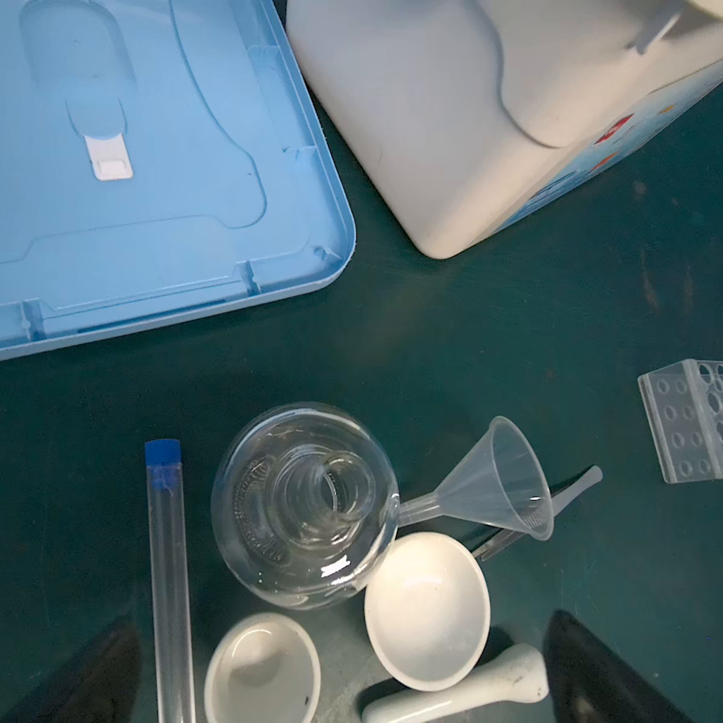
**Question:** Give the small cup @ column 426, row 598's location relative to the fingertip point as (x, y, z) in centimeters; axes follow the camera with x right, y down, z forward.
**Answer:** (4.3, 4.5, 10.4)

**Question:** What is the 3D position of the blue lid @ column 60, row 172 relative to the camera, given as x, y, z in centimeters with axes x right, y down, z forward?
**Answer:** (-14.3, -10.4, 20.7)

